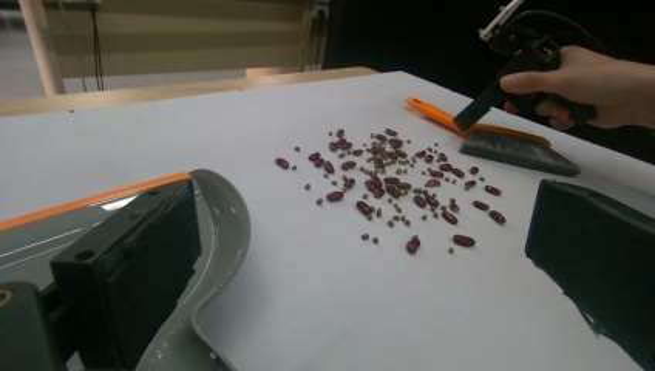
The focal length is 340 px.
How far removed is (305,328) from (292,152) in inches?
7.78

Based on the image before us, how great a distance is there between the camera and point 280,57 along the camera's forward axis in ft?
5.846

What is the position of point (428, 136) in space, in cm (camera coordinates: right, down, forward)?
(13.4, -6.2, 43.5)

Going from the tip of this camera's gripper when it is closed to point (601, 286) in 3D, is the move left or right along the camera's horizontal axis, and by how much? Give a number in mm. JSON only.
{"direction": "right", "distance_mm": 48}

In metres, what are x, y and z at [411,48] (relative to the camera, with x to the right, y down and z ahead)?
(0.309, -0.488, 1.198)

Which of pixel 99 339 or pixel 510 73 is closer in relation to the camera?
pixel 99 339

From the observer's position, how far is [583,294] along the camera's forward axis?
0.075m

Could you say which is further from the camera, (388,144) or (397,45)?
(397,45)

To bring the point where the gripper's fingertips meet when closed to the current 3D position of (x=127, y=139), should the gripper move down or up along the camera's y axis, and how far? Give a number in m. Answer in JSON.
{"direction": "up", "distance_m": 0.048}

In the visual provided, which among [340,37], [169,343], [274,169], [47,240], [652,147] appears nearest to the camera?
[169,343]

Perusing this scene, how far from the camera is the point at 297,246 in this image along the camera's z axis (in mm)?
229

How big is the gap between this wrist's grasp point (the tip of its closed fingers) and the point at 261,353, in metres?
0.100

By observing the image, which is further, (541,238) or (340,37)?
(340,37)

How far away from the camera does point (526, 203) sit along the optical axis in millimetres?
331

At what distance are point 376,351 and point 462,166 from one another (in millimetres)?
264

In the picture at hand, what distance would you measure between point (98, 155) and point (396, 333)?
27.0 centimetres

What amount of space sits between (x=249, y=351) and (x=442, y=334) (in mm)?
107

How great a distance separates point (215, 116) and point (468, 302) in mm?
315

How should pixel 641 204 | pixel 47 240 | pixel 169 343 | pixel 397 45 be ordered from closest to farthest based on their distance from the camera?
pixel 169 343
pixel 47 240
pixel 641 204
pixel 397 45

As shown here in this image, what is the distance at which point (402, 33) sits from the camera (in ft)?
4.013

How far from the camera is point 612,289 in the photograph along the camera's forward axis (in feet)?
0.225

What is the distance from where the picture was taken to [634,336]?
64mm

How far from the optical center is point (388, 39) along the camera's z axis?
4.231ft

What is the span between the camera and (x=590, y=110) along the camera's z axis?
0.372 metres

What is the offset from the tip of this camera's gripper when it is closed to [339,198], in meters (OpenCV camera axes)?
(0.000, 0.005, 0.169)

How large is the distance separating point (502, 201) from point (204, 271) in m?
0.280

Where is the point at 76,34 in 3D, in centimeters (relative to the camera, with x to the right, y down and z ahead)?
(-89.5, -53.8, 118.9)
